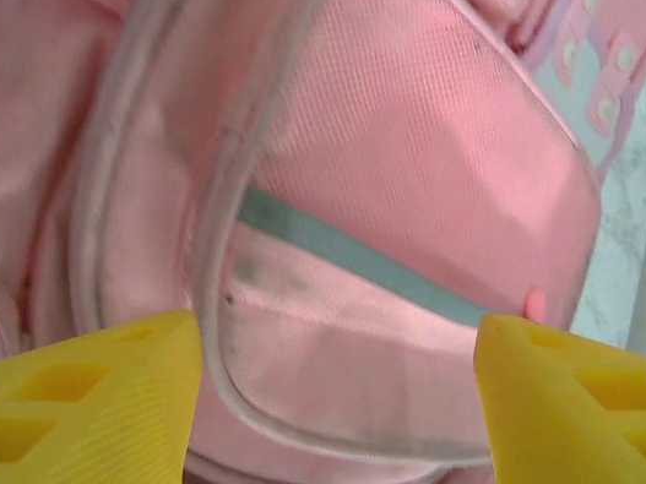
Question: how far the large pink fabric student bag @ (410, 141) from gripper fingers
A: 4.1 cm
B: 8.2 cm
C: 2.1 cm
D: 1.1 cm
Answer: B: 8.2 cm

